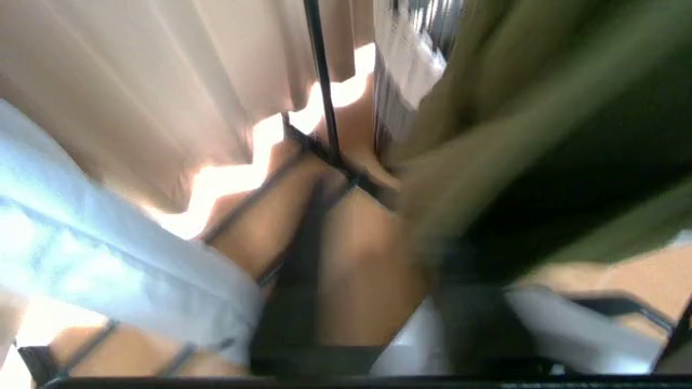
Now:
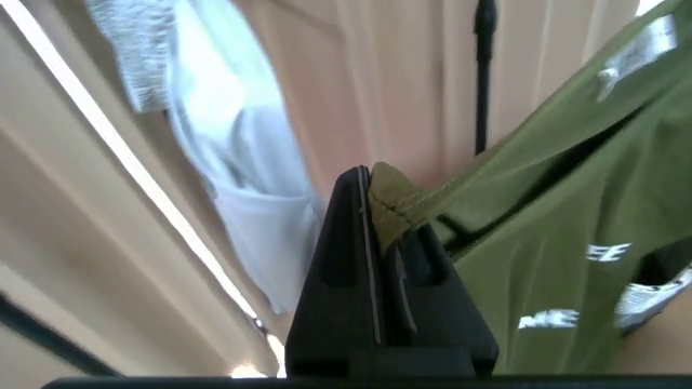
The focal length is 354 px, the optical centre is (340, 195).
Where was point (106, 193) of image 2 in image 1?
out of view
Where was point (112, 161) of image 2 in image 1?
out of view
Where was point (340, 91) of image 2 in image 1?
out of view
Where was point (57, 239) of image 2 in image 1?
out of view
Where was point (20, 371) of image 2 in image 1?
out of view
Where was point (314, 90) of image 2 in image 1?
out of view
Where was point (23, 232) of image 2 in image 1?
out of view
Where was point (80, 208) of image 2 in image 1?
out of view
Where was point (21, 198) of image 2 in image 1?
out of view
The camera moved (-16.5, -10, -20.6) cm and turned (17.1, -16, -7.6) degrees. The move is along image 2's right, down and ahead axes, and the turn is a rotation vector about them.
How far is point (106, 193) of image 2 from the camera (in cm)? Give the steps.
In image 1: out of view, so can't triangulate
Estimated depth ~ 58.1 cm
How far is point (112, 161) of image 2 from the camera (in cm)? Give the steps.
In image 1: out of view, so can't triangulate
Estimated depth ~ 56.4 cm
